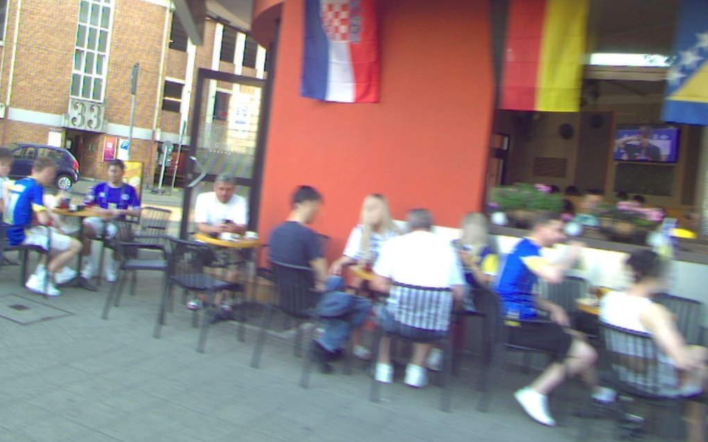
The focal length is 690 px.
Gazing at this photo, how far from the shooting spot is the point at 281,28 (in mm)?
7672

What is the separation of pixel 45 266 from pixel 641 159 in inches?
456

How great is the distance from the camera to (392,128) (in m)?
6.52

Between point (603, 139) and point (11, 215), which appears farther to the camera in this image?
point (603, 139)

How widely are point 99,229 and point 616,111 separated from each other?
434 inches

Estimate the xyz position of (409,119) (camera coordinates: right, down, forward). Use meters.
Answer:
(0.52, -0.92, 6.44)

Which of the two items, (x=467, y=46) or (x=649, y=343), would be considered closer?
(x=649, y=343)

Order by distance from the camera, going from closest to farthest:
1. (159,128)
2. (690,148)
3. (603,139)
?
(690,148), (603,139), (159,128)

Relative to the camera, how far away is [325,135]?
6.96 metres

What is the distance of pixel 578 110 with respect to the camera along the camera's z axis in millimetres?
5626

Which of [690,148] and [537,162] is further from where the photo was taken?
[537,162]

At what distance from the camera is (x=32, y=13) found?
26.2 meters

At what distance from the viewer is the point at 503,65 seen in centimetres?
580

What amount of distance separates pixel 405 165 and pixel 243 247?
169 cm

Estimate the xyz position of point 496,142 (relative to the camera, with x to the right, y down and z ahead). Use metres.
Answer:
(1.30, -0.69, 6.36)

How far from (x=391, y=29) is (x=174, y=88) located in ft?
94.4

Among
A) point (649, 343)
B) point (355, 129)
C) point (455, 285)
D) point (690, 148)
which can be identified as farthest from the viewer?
point (690, 148)

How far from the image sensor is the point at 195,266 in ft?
20.6

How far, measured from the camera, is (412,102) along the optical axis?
6448 mm

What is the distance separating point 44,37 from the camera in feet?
87.4

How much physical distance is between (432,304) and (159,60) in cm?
2812

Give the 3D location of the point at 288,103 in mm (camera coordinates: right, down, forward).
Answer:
(-716, -1231, 7390)

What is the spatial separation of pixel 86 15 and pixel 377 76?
82.9 feet
